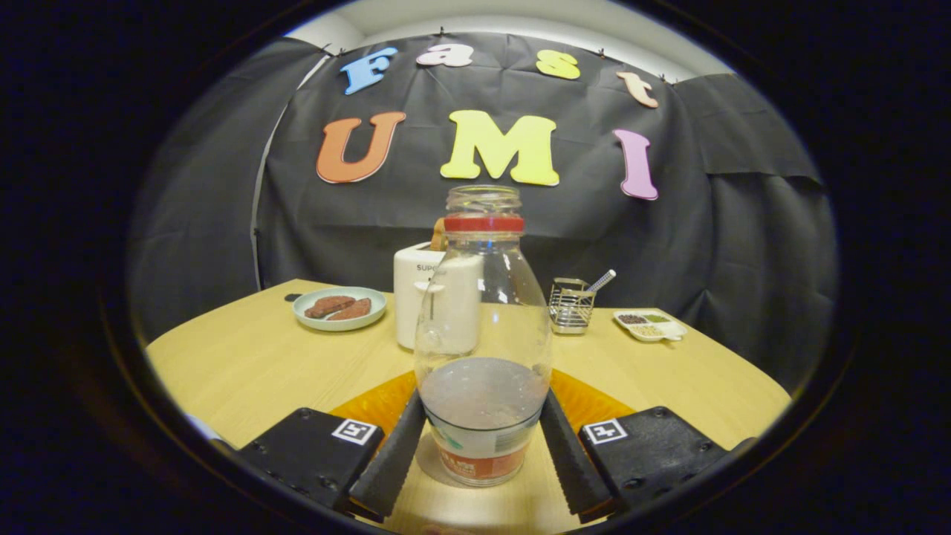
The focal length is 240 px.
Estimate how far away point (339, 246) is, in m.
0.656
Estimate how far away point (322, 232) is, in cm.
64.9
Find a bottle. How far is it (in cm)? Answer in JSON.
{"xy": [484, 333], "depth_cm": 8.8}
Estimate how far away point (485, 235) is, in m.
0.090
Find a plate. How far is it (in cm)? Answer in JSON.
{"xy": [354, 292], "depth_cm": 50.5}
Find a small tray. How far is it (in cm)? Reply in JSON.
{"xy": [655, 328], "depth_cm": 42.6}
